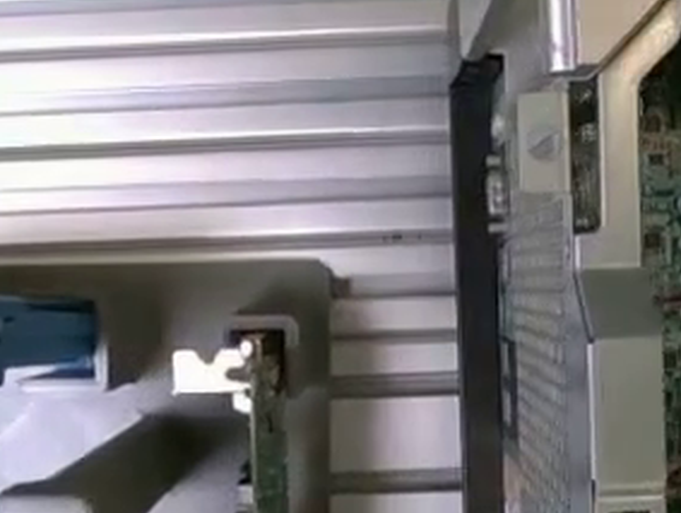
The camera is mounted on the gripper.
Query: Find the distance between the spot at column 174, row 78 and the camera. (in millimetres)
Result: 391
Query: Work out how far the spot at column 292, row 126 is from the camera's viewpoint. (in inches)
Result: 15.3
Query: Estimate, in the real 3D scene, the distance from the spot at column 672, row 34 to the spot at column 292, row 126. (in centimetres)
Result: 18.7
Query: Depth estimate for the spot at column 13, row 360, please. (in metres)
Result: 0.270
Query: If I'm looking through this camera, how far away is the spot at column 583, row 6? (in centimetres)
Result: 21.9
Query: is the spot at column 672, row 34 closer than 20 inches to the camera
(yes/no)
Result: Yes
